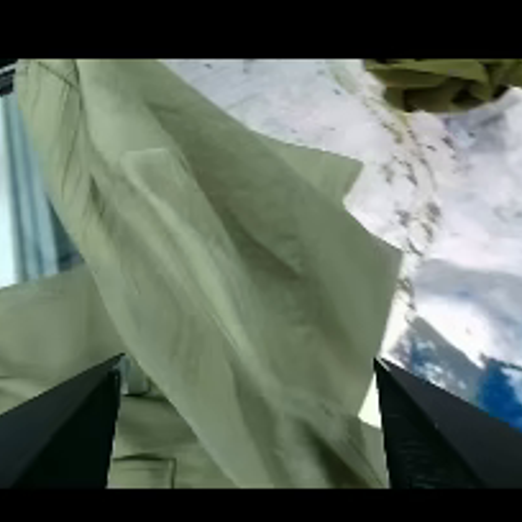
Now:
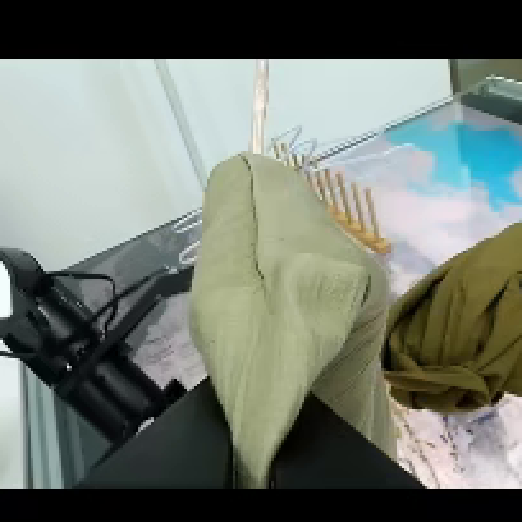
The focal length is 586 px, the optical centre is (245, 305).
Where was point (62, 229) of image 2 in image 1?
out of view
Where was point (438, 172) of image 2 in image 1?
out of view
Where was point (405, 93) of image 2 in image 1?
out of view
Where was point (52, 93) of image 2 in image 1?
out of view
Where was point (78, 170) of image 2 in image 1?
out of view
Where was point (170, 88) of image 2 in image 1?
out of view
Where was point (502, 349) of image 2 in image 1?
out of view
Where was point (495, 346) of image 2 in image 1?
out of view
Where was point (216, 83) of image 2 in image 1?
out of view
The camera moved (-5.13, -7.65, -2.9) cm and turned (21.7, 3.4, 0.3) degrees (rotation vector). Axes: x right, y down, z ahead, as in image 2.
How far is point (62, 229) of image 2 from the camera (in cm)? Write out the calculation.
Same point in image 1: out of view, so can't triangulate
Estimated depth ≈ 118.9 cm
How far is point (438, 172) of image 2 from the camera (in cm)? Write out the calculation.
Same point in image 1: out of view, so can't triangulate
Estimated depth ≈ 107.7 cm
